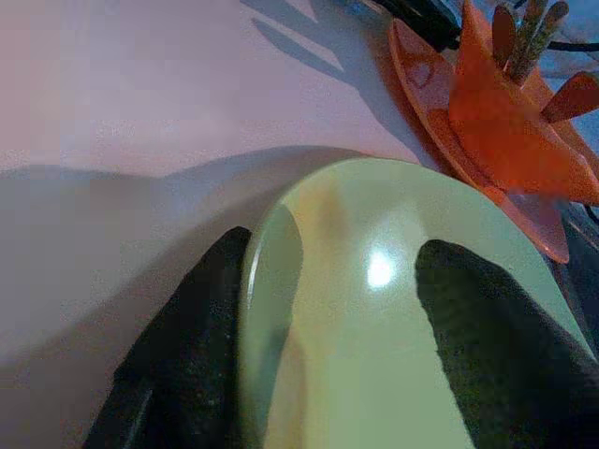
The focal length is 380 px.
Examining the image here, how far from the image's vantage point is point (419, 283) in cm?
10.2

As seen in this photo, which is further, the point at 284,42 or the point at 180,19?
the point at 284,42

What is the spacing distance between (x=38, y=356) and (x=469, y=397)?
0.086 meters

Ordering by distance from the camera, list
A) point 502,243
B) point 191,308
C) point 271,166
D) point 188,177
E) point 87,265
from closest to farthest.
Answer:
point 191,308 → point 87,265 → point 188,177 → point 271,166 → point 502,243

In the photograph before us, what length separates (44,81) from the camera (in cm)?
10.2

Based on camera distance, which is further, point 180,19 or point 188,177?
point 180,19

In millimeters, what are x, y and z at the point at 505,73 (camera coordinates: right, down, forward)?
(120, -93, 223)

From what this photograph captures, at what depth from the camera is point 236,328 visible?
0.074 m

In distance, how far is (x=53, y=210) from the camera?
90 mm

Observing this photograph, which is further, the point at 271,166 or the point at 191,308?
the point at 271,166

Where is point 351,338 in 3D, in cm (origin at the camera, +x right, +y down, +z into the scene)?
(1.6, 3.6, 12.6)

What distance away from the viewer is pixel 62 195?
92mm

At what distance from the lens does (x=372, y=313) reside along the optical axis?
0.137 meters

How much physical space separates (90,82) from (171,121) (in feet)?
0.082

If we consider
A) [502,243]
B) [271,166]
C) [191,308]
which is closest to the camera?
[191,308]

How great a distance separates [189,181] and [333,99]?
11.1 centimetres

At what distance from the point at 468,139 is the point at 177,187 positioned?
0.719 feet

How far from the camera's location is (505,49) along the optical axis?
0.697 feet

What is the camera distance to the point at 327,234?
0.423 feet

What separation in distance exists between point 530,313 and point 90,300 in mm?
91

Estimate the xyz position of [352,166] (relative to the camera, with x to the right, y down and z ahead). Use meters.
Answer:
(0.017, -0.022, 0.135)

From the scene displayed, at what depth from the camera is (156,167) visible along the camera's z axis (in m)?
0.112

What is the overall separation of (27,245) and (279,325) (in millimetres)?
61
